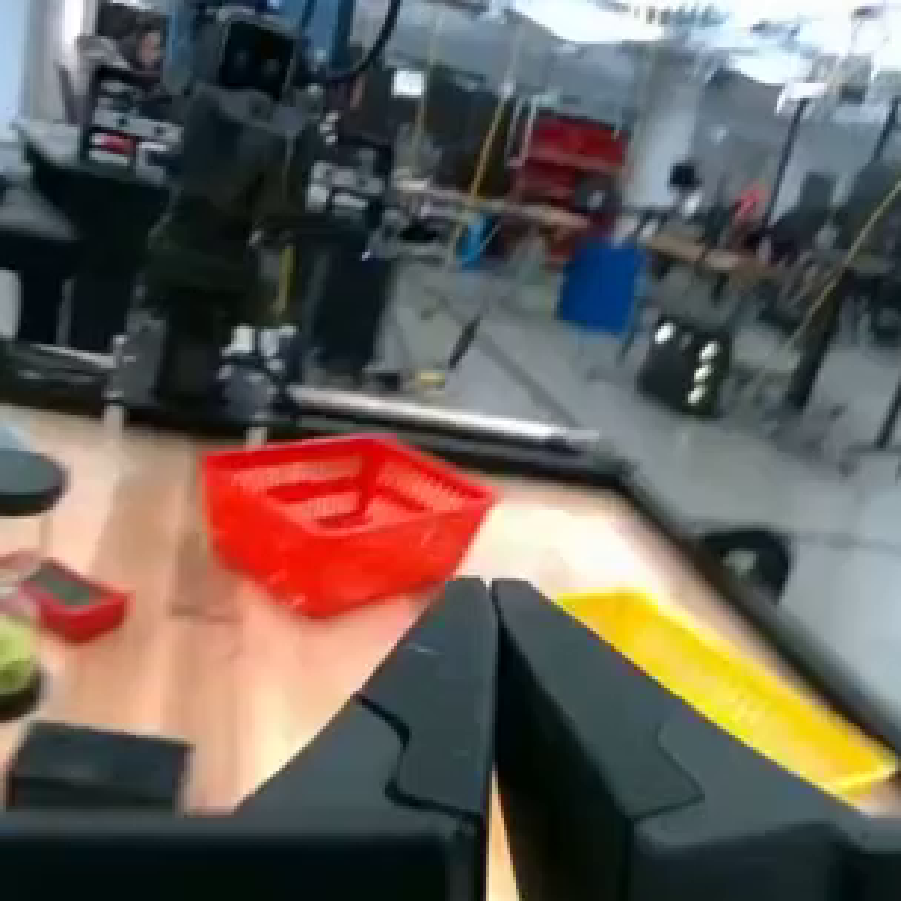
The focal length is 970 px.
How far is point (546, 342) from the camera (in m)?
5.419
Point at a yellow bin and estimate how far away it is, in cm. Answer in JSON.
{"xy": [689, 659], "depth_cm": 45.8}
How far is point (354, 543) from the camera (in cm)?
49.9
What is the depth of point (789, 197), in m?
4.802
